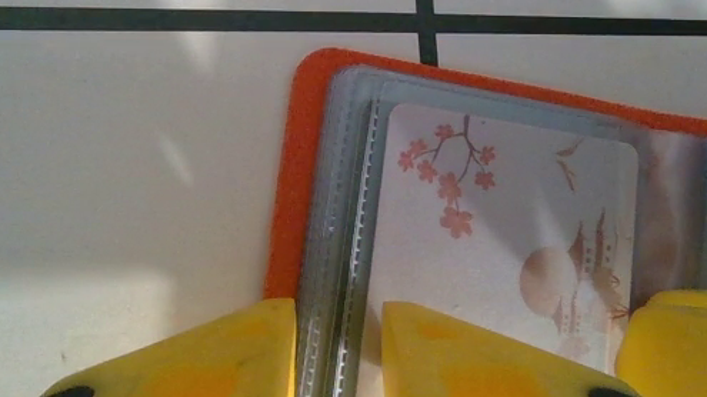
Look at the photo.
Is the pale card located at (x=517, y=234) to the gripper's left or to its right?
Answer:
right
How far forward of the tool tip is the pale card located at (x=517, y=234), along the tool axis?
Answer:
around 0.6 inches
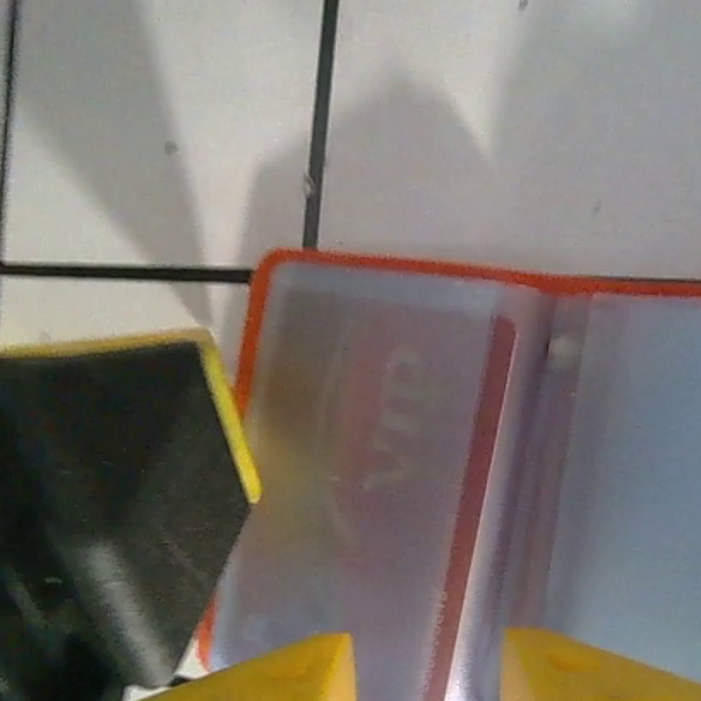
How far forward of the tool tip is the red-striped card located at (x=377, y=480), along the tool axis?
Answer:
around 2.0 inches
